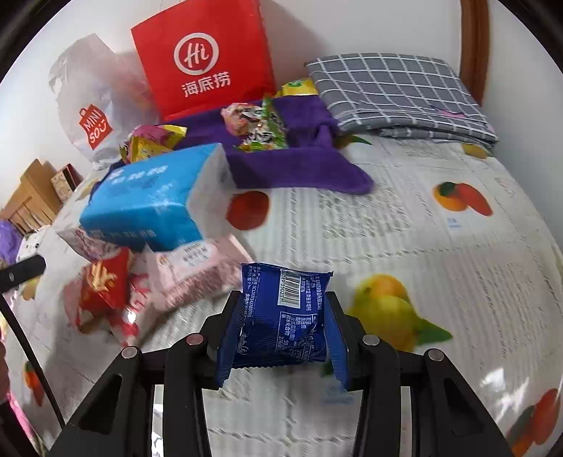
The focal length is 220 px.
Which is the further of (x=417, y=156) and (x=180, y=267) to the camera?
(x=417, y=156)

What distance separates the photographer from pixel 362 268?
14.8cm

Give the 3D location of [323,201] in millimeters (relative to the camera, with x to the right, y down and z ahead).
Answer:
(37, -25, 199)

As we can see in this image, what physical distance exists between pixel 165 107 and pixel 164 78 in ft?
0.212

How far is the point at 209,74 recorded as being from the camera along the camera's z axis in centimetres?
30.9

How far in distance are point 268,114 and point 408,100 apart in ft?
0.806

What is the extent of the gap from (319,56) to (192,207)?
1.400ft

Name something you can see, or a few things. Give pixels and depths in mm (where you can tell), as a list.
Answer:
- white plastic shopping bag (93,102)
- worktop (406,225): 166 mm
- light blue tissue pack (151,203): 144 mm
- red snack pouch (104,283): 122 mm
- purple towel (297,163): 202 mm
- pink wrapped pack (191,280): 138 mm

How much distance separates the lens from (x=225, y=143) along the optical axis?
1.001ft

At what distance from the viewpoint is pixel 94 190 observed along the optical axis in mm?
243

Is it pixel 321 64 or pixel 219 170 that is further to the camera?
pixel 321 64

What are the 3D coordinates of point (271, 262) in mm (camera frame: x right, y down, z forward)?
(-7, 25, 164)

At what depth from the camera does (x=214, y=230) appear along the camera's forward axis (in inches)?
7.02

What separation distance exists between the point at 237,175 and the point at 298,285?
14.5 centimetres

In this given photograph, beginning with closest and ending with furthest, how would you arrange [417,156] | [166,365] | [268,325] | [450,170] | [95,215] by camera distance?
[166,365] → [268,325] → [95,215] → [450,170] → [417,156]

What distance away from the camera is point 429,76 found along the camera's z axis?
30.1 centimetres

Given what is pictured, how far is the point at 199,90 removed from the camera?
0.333 metres

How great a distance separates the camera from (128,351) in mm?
59
